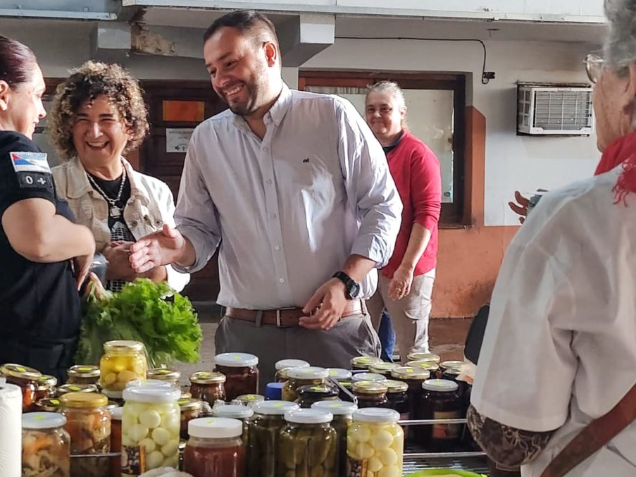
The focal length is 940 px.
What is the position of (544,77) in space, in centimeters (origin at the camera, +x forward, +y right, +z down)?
(908, 221, -157)

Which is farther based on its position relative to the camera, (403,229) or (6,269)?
(403,229)

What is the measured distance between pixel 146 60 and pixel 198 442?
716 centimetres

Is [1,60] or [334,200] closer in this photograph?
[1,60]

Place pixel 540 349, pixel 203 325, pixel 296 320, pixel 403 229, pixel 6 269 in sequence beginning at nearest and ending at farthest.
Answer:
pixel 540 349 → pixel 6 269 → pixel 296 320 → pixel 403 229 → pixel 203 325

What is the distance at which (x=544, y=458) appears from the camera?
1419 mm

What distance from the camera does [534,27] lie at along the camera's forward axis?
832 cm

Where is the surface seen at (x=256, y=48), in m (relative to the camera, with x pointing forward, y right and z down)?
(2.85, -0.19, -0.58)

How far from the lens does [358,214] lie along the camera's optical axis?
2.99 m

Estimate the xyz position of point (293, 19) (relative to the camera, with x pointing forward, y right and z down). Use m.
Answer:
(7.65, -0.20, -1.78)

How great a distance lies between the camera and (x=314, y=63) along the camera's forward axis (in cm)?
868

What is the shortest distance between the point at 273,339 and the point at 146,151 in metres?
6.01

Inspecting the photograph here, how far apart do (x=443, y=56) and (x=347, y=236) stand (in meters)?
6.24

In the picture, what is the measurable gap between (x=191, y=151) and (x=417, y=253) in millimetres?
1875

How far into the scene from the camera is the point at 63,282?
93.6 inches

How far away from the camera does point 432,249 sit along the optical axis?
16.6 feet

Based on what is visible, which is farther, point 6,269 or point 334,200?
point 334,200

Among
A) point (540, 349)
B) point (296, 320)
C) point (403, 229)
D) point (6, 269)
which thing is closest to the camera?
point (540, 349)

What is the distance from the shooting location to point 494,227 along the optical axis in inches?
357

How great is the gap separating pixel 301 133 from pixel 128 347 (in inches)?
42.5

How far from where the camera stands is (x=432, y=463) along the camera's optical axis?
1.97 metres

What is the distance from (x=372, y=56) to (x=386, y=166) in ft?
19.5

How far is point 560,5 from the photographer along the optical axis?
7.97m
